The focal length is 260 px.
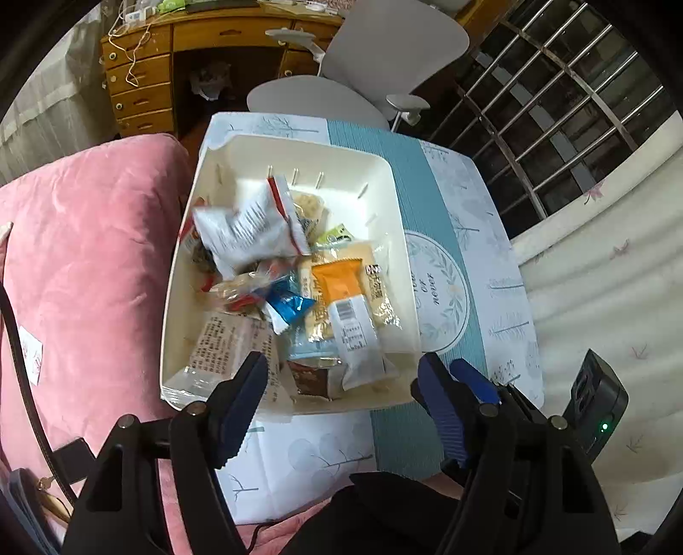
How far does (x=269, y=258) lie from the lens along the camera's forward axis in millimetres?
258

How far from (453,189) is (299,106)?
596 mm

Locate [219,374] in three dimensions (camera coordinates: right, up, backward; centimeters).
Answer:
(-9.3, -6.5, -18.0)

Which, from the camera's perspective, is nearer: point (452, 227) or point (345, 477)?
point (345, 477)

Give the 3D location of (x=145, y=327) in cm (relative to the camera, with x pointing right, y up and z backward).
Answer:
(-34.2, -6.7, -36.8)

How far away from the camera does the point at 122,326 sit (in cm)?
33.5

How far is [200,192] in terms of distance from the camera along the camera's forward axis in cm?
25.3

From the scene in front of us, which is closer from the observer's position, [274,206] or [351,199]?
[274,206]

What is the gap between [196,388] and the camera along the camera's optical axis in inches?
6.78

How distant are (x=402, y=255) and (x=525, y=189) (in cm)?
63.4

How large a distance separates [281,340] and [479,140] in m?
0.924

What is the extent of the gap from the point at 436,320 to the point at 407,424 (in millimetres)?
160

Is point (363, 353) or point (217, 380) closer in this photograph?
point (217, 380)

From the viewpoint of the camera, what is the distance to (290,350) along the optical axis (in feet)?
0.819

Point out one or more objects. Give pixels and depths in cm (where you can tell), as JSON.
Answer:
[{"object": "pink blanket", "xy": [86, 265]}, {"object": "green light", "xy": [605, 427]}, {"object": "barred window", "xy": [568, 111]}, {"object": "orange packet", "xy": [337, 280], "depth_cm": 25.8}, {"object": "white office chair", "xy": [384, 47]}, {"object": "white plastic bin", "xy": [386, 188], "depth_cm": 32.9}]

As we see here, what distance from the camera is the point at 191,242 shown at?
0.232 metres

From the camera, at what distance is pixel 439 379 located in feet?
0.291

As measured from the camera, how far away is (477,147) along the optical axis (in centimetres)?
73.6
